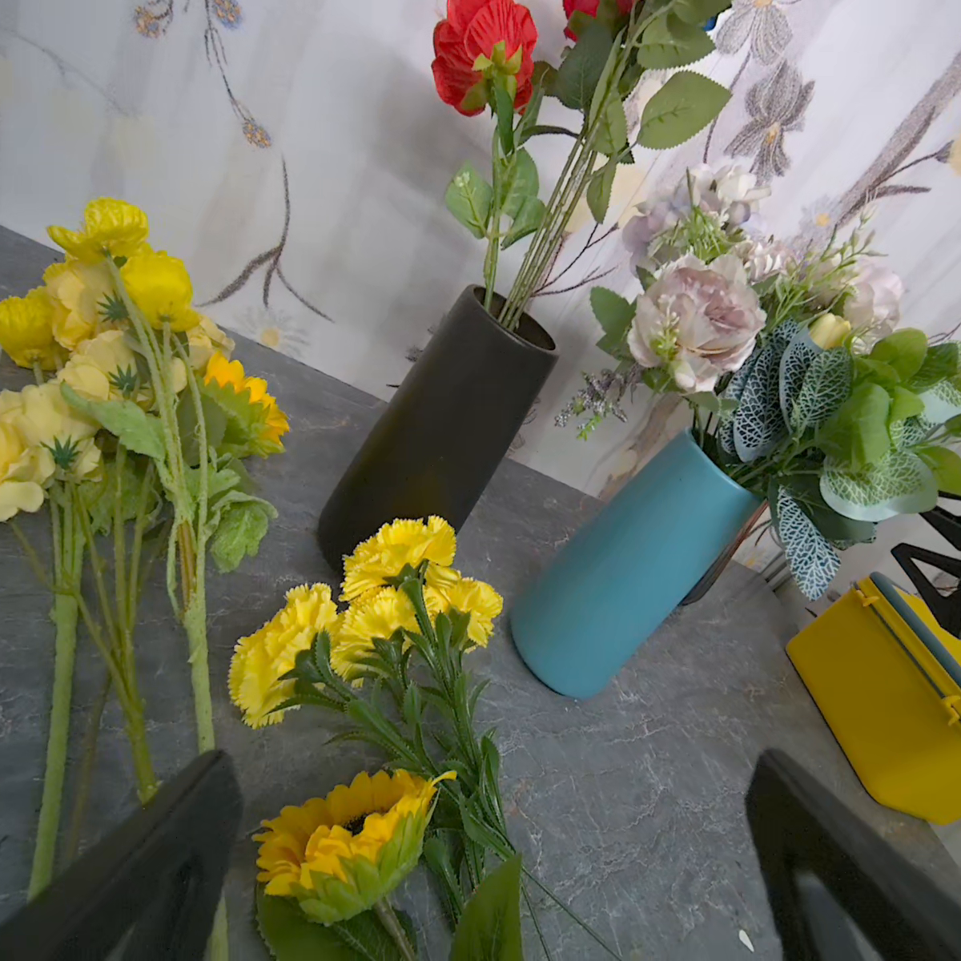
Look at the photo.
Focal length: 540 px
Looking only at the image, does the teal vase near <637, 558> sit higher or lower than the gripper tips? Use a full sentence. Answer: The teal vase near <637, 558> is higher in the image.
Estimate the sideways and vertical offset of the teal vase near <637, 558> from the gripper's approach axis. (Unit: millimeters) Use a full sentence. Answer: To center the teal vase near <637, 558> on the tool axis, the gripper moves 105 millimeters right and 129 millimeters down.
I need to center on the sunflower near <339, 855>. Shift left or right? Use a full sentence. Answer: Relative to the end effector, the sunflower near <339, 855> falls on the left.
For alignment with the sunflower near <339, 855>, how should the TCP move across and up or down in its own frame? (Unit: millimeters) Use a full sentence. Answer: To line the gripper up with the sunflower near <339, 855> in its own frame, it should move 60 millimeters left and 140 millimeters down.
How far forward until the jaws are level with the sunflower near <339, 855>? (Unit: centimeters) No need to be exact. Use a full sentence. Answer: For the fingertips to be even with the sunflower near <339, 855>, the arm must advance 7 centimeters.
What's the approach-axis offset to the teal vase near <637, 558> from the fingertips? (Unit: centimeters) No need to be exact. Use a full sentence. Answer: The along-axis distance from the fingertips to the teal vase near <637, 558> works out to 25 centimeters.
